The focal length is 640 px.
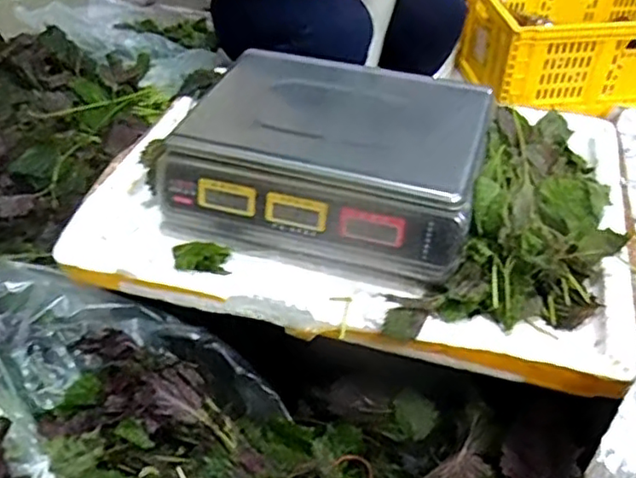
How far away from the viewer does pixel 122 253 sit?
703 mm

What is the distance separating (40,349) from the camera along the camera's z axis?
0.70 meters

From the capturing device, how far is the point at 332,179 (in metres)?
0.65

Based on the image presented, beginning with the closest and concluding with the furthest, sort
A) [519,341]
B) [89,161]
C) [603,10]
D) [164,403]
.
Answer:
1. [519,341]
2. [164,403]
3. [89,161]
4. [603,10]

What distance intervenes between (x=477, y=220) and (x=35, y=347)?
490 millimetres

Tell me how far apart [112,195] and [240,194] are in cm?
19.1

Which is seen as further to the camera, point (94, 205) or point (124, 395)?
point (94, 205)

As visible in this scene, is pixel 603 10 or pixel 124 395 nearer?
pixel 124 395

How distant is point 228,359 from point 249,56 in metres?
0.37

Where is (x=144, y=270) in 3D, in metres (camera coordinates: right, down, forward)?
(-0.181, 0.032, 0.670)

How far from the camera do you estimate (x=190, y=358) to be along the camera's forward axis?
2.625 feet

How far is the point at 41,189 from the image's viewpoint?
0.99 meters

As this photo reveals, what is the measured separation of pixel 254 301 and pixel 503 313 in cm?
24.1

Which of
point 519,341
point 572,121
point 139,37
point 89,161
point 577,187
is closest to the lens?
point 519,341

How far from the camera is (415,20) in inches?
41.20

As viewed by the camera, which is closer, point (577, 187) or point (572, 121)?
point (577, 187)

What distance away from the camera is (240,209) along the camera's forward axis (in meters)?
0.68

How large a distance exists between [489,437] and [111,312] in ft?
1.44

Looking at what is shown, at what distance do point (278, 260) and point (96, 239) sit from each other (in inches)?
8.07

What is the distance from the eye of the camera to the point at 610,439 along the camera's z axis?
823 millimetres

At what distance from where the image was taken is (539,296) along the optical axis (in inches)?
25.20

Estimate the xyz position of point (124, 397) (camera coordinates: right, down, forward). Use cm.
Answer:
(-20.4, 16.6, 67.4)

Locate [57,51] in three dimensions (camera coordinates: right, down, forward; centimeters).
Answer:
(-51.7, -37.2, 127.5)
